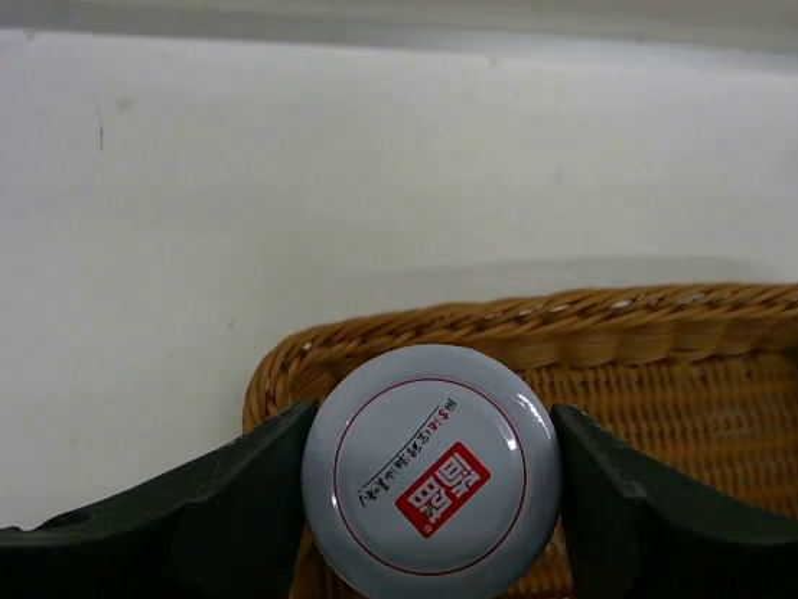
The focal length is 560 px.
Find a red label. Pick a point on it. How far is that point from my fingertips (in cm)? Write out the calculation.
Where the fingertips would meet: at (433, 417), depth ≈ 14.9 cm
Red label: at (430, 477), depth ≈ 11.2 cm
Forward = object depth - fingertip depth = 11.2 - 14.9 = -3.7 cm
Right of the fingertips ≈ 0.1 cm
Down from the fingertips ≈ 0.8 cm
Distance = √(forward² + right² + down²) = √((-3.7)² + 0.1² + 0.8²) = 3.8 cm
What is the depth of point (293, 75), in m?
0.33
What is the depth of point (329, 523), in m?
0.10
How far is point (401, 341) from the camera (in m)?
0.23
